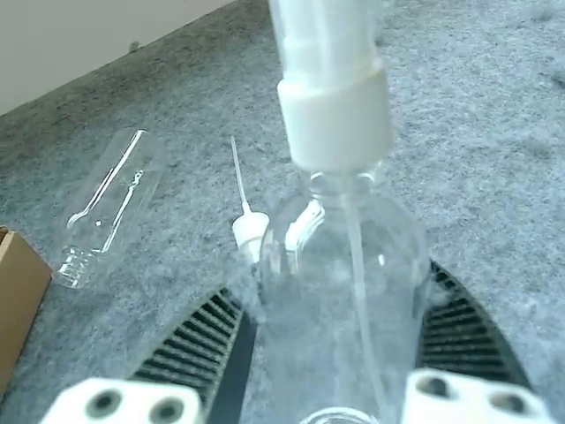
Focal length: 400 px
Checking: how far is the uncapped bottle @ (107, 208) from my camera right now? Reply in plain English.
That's 284 mm.

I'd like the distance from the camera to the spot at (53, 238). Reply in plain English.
It's about 271 mm away.

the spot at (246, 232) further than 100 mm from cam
Yep.

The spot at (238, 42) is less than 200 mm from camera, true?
Nope.

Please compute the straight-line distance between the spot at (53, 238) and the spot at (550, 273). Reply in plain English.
Close to 301 mm.

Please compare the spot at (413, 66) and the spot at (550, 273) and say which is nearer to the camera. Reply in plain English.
Should be the spot at (550, 273).

